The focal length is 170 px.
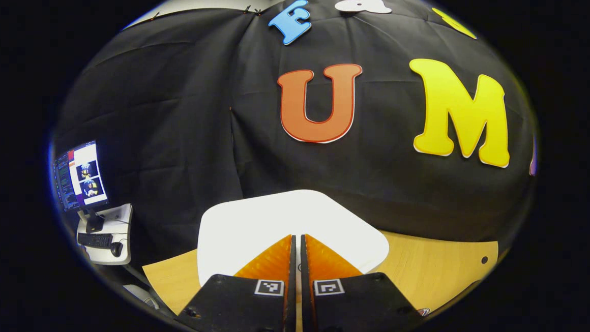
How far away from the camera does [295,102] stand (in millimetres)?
533

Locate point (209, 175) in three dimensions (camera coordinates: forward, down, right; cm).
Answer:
(72.1, 5.2, -42.2)

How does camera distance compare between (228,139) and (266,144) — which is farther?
(228,139)

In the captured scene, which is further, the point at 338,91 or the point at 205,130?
the point at 205,130

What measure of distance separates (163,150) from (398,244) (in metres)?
1.053

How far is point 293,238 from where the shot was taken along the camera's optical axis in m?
0.124

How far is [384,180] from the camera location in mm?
416

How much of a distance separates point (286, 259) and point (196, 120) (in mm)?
759

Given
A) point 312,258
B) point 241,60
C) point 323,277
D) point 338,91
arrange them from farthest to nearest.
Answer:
point 241,60 > point 338,91 > point 312,258 > point 323,277

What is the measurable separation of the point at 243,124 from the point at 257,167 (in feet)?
0.770

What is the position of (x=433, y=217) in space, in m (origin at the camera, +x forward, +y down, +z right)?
(0.345, 0.180, 0.428)

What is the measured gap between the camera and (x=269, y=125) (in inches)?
24.38

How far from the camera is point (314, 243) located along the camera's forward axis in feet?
0.369

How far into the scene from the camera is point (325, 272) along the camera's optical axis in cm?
7.1

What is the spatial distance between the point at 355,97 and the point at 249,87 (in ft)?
1.522

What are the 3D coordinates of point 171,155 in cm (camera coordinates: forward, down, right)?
(60.4, -5.7, -58.1)

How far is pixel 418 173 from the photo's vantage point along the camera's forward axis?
1.136 ft

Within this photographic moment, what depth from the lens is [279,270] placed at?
75 mm

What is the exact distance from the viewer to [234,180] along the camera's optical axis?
2.585ft

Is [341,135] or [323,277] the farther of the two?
[341,135]

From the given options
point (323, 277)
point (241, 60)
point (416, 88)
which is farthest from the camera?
point (241, 60)

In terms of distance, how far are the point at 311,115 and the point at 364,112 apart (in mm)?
176

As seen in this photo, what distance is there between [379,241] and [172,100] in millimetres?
870
